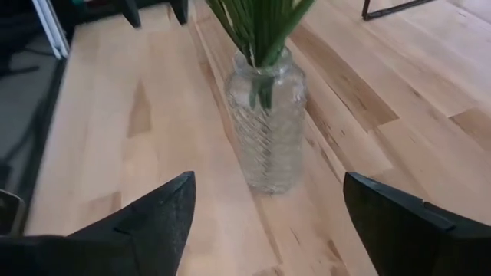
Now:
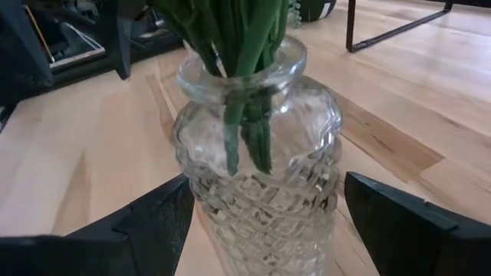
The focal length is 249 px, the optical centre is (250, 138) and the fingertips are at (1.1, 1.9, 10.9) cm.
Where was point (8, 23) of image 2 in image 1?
out of view
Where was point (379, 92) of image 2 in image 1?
[373, 61]
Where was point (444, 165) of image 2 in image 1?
[396, 123]
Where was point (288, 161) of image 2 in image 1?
[279, 105]
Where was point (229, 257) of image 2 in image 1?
[244, 154]
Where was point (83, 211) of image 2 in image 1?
[147, 122]
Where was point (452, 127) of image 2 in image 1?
[414, 97]
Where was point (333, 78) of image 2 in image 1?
[341, 43]
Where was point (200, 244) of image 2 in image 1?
[226, 149]
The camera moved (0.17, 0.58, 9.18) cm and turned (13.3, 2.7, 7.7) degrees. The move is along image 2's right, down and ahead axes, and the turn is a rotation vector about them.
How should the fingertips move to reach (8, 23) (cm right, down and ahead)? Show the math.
In image 1: out of view, so can't triangulate
Estimated depth ~ 17.1 cm
Right of the camera ~ -16.8 cm
Down from the camera ~ -8.0 cm
Offset = (right, down, depth) - fingertips = (-16.8, -8.0, 17.1) - (1.1, 1.9, 10.9) = (-17.9, -9.9, 6.2) cm
Between the fingers? no
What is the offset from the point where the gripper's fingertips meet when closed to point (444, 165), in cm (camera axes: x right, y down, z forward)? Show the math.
In image 1: (396, 123)
Lens distortion: small
With the camera's turn undone = (396, 123) rotated by (-13.3, -2.7, -7.7) degrees = (382, 162)
Shift in x = 382 - 444 = -62 px
Pixels from centre = 382 - 250 = 132 px
Depth = (focal length * move right - pixels from centre * move ahead) / shift = (249 * 0.17 - 132 * 9.18) / (-62) = (42.33 - 1211.76) / (-62) = -1169.43 / (-62) = 18.9 cm
Right of the camera ~ 15.0 cm
Down from the camera ~ 2.1 cm
Offset = (right, down, depth) - fingertips = (15.0, 2.1, 18.9) - (1.1, 1.9, 10.9) = (13.9, 0.2, 8.0) cm
Between the fingers? no
